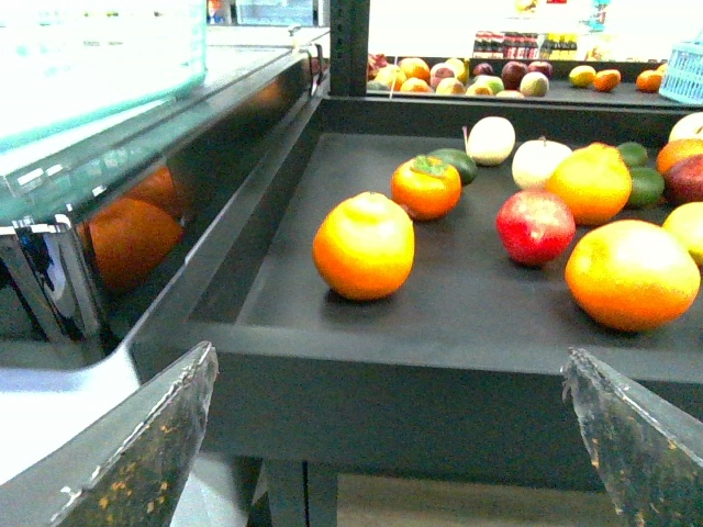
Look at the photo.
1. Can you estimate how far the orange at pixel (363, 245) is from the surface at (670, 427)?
282 millimeters
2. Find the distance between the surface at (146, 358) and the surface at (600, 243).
325 millimeters
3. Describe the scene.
A dark display stand holds assorted round fruit, mostly orange, red and pale ones, spread out with empty space on the left side. More fruit and a row of bottles are visible in the background, and two worn gripper fingers reach in from the bottom corners.
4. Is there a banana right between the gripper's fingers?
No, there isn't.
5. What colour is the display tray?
The display tray is black.
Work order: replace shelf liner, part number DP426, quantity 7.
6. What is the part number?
The part number is DP426.
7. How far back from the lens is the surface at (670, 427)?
72 millimeters
